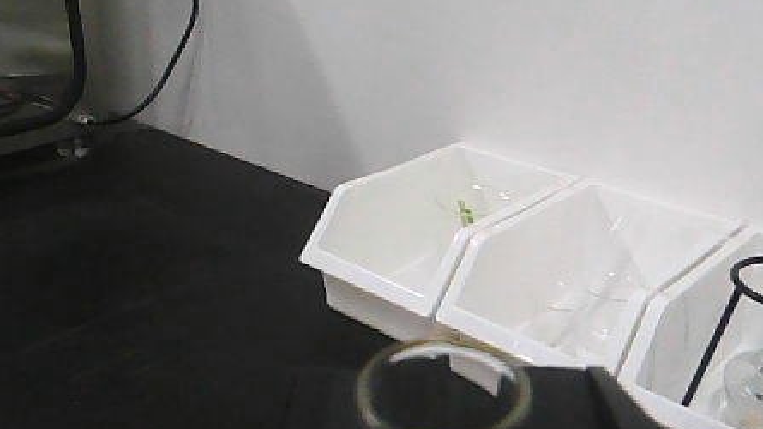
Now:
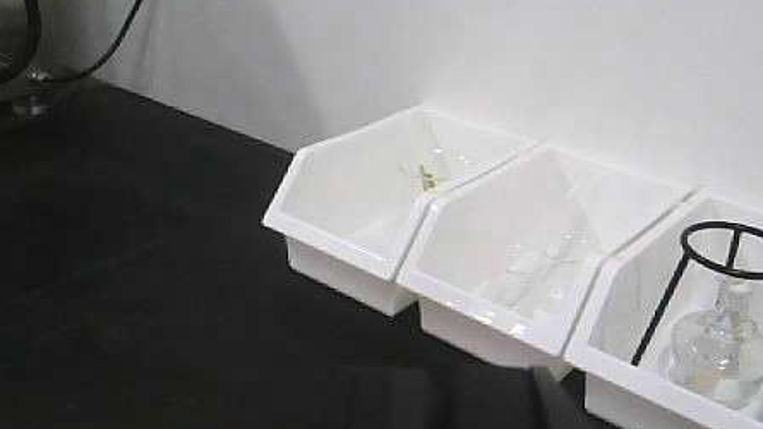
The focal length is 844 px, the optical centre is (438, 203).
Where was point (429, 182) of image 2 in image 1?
[468, 218]
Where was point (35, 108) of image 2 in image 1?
[79, 151]
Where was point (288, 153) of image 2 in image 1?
[327, 192]
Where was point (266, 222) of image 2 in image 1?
[304, 259]
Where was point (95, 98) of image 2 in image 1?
[137, 141]
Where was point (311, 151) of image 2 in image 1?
[348, 188]
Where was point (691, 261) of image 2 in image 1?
[743, 297]
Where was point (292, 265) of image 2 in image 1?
[330, 302]
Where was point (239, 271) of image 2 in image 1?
[276, 310]
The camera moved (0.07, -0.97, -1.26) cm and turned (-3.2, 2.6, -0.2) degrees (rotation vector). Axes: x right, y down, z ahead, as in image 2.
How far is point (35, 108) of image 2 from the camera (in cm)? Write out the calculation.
Match in image 1: (79, 151)
Lens distortion: small
With the camera's turn undone = (79, 151) rotated by (3.2, -2.6, 0.2) degrees = (31, 101)
Disparity in y = 101 − 108 = -7 px, too small to triangulate
Depth by eye ≈ 115.5 cm
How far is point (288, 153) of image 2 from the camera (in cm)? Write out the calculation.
Match in image 1: (327, 192)
Lens distortion: small
With the camera's turn undone = (327, 192) rotated by (3.2, -2.6, 0.2) degrees = (288, 144)
Disparity in y = 144 − 153 = -9 px, too small to triangulate
Depth by eye ≈ 108.9 cm
